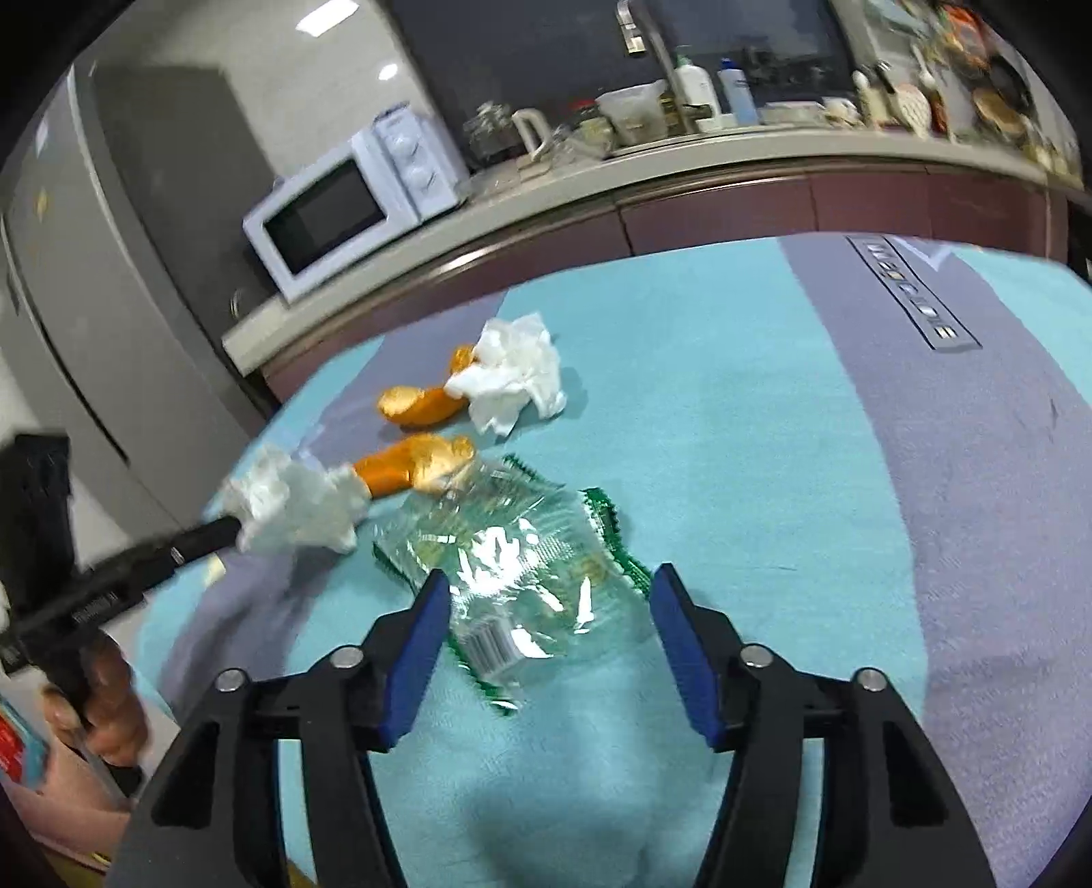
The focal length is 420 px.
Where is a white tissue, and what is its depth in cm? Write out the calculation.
Pixel: (517, 368)
Edges: (454, 396), (557, 352)
Size in the image = √((557 − 454)² + (396 − 352)²) = 112 px
True size ≈ 6.0 cm
Depth = focal length × true size ÷ size in the image = 420 × 6.0 ÷ 112 = 22.5 cm
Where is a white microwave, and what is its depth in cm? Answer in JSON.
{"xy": [400, 174], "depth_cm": 62.4}
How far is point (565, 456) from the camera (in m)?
0.20
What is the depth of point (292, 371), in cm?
68.3
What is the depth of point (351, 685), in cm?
6.7
